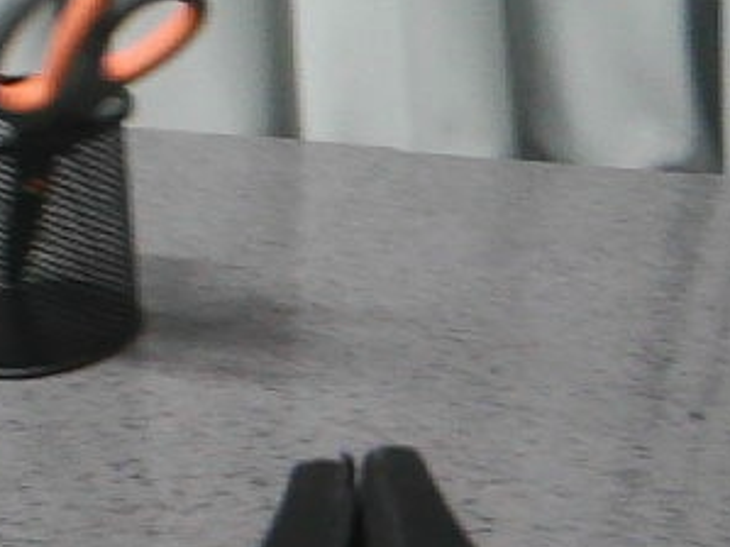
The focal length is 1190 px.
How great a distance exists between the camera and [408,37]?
0.652 meters

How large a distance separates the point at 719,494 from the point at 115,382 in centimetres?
22.0

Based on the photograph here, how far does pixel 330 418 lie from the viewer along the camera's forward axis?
430mm

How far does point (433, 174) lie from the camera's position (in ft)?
2.125

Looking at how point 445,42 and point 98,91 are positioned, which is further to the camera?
point 445,42

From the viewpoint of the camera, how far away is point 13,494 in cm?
39.2

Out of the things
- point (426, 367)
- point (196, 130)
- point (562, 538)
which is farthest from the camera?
point (196, 130)

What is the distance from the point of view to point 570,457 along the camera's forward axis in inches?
15.97

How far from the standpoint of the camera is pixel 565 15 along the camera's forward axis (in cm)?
66.8

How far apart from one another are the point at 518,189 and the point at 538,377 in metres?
0.192

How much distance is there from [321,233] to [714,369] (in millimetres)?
204

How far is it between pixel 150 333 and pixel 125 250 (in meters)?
0.038

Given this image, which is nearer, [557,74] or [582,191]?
[582,191]

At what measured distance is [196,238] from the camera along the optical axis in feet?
1.902

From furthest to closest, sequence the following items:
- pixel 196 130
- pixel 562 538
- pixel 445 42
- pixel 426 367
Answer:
pixel 196 130
pixel 445 42
pixel 426 367
pixel 562 538

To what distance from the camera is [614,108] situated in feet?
2.234

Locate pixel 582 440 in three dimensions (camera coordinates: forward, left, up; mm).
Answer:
(415, -75, -57)

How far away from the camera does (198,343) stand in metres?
0.483

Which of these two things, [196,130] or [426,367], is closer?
[426,367]

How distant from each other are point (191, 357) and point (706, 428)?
19.5cm

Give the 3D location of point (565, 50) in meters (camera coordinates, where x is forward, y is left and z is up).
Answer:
(0.677, -0.114, 0.127)

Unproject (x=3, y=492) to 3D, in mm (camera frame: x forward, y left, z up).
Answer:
(393, 117, -71)

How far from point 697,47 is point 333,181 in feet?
0.697
